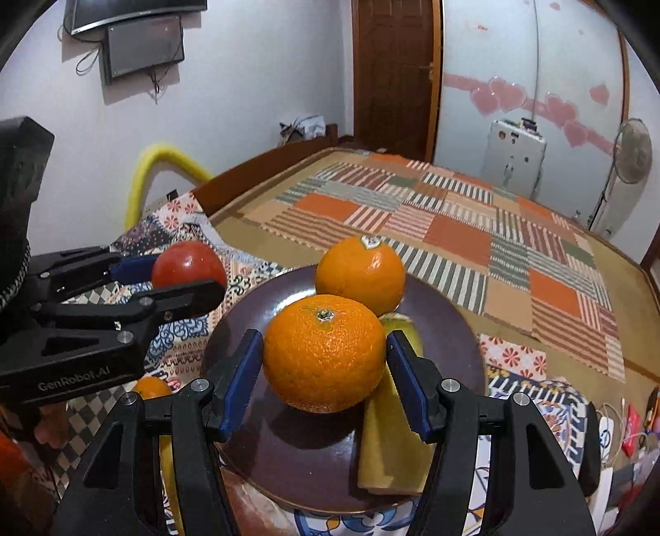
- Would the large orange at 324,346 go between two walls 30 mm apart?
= No
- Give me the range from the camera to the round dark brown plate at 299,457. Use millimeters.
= 121
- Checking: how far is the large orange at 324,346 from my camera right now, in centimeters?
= 10.1
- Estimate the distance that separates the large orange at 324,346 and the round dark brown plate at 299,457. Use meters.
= 0.081
